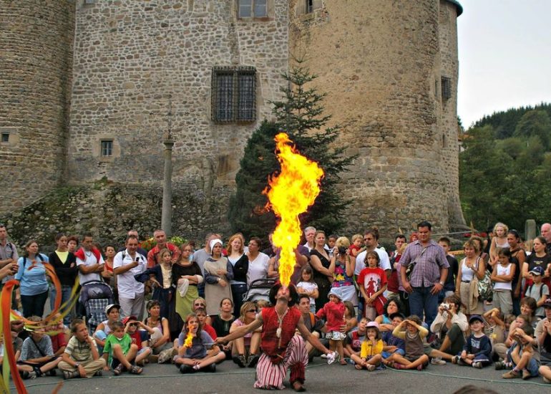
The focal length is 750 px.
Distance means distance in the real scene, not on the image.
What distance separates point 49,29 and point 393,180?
39.8 feet

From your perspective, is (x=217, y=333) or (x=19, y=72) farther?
(x=19, y=72)

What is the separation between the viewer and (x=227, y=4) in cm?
2469

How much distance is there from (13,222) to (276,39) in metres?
10.1

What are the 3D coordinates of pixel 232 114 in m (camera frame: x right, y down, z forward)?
(-1.40, -2.69, 24.44)

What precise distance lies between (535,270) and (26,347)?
6.78 metres

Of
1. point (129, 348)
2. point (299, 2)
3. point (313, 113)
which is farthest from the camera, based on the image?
point (299, 2)

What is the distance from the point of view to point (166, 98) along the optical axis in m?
24.9

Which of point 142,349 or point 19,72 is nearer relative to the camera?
point 142,349

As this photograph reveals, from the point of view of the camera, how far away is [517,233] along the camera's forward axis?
36.5 feet

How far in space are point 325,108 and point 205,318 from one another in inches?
497

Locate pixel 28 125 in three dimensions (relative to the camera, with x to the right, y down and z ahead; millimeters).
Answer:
(-7791, -2273, 23562)

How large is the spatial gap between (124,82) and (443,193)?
1117 cm

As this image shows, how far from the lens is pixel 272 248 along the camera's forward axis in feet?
39.8

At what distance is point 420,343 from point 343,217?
11049mm

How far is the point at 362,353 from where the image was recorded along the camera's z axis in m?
9.63

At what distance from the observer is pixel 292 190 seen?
30.4ft

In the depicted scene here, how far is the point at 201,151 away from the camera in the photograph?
2455 centimetres

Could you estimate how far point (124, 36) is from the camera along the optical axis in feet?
82.7

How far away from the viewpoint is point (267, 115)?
79.5ft

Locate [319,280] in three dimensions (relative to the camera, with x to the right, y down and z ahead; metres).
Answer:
(0.67, 1.26, 11.27)

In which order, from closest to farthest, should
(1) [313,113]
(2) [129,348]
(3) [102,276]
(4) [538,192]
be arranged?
(2) [129,348]
(3) [102,276]
(1) [313,113]
(4) [538,192]

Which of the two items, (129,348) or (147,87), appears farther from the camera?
(147,87)
